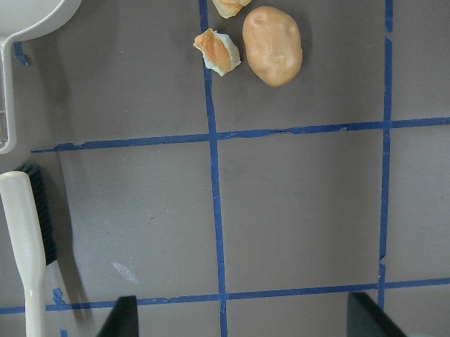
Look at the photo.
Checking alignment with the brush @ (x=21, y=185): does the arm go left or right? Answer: left
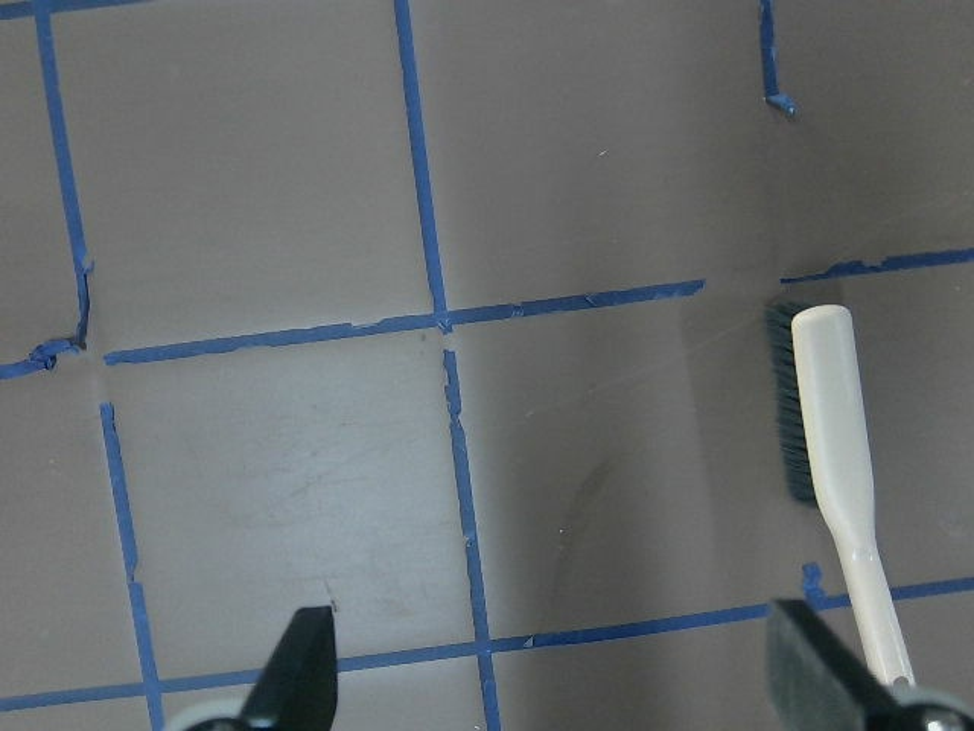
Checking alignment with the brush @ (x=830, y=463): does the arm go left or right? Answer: right
